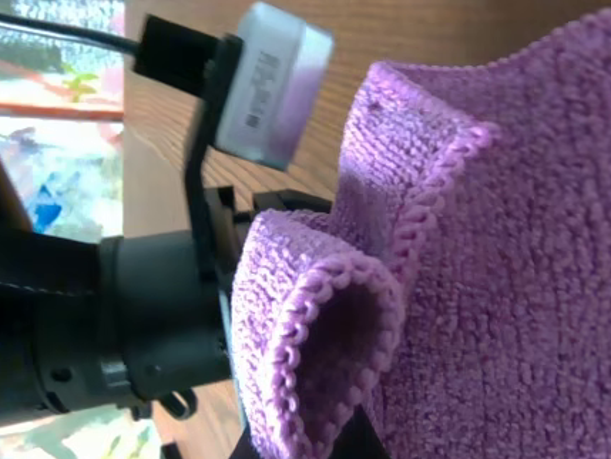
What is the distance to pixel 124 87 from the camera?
30.97 inches

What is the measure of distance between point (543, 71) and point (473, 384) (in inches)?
3.30

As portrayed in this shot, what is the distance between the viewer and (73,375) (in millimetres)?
138

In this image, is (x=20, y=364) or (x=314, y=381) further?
(x=20, y=364)

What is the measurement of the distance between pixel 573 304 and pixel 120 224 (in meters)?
1.170

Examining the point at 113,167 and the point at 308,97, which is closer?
the point at 308,97

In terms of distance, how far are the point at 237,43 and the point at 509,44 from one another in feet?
0.375

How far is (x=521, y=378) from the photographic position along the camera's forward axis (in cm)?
12.7

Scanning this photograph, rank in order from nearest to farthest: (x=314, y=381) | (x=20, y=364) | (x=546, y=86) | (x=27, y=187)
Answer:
(x=314, y=381) → (x=546, y=86) → (x=20, y=364) → (x=27, y=187)

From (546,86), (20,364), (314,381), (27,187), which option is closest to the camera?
(314,381)

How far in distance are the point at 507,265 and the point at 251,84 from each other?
8.4 cm

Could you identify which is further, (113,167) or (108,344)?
(113,167)

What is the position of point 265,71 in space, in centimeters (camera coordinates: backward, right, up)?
(-12.5, -1.1, 4.3)

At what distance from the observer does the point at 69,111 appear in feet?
3.365

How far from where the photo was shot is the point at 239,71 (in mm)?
124

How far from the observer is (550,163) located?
0.372 ft

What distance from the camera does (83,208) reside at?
1112 millimetres

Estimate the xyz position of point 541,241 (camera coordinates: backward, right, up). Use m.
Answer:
(-0.119, 0.061, -0.003)

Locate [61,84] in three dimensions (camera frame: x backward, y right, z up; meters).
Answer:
(-0.997, -0.530, 0.315)

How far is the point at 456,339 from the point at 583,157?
5.7cm

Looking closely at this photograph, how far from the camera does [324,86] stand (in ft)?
0.936

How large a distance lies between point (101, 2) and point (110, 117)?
24.3 centimetres

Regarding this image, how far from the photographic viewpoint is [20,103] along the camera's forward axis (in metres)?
0.976
